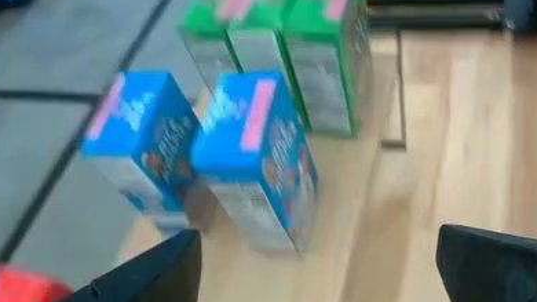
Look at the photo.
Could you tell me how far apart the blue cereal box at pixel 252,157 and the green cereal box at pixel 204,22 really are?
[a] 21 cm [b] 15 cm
[b] 15 cm
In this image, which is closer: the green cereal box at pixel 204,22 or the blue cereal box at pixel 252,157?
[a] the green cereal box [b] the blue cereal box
[b] the blue cereal box
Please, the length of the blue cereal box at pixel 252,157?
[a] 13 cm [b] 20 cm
[a] 13 cm
